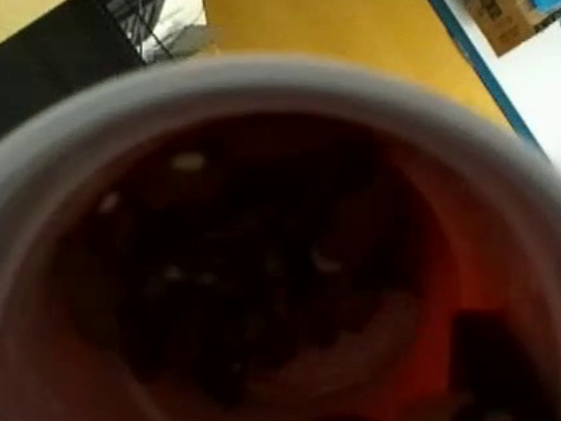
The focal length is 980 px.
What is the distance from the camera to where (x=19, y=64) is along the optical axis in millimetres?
840

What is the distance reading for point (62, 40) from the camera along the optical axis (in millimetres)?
851

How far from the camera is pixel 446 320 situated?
18.1 centimetres

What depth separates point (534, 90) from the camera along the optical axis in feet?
9.97
